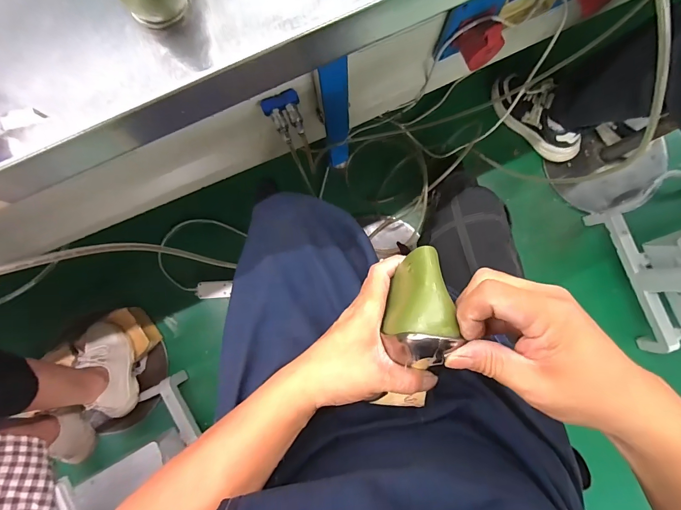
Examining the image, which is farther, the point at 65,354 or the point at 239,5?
the point at 65,354

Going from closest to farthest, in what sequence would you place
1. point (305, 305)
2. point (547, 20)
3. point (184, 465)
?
point (184, 465)
point (305, 305)
point (547, 20)

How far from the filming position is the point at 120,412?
2.694 ft

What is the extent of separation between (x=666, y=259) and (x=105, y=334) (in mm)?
1406

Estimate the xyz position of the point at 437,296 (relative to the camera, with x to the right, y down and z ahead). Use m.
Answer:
(0.071, 0.030, 0.256)

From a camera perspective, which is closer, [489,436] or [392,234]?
[489,436]

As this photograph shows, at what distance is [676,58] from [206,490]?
84.2 centimetres

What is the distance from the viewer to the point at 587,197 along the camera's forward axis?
1001 millimetres

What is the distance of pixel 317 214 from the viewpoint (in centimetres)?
50.8

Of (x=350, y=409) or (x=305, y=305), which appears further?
(x=305, y=305)

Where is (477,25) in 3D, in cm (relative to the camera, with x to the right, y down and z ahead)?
(24.6, -41.4, 62.3)

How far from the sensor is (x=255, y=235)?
50.1 centimetres

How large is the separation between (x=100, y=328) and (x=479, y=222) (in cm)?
93.9

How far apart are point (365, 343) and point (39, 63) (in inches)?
14.02

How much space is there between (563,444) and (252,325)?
36.9 centimetres

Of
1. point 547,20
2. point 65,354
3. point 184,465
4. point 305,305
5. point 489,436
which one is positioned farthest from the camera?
point 65,354

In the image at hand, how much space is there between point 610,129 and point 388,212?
25.99 inches

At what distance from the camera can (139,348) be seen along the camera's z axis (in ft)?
2.95

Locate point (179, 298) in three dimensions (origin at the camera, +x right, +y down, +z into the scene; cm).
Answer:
(-56.9, 15.6, 122.6)

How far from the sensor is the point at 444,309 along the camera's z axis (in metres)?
0.25

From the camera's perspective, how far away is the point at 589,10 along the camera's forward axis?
2.229 ft

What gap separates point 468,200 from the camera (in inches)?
19.13

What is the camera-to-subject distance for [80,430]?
837 mm
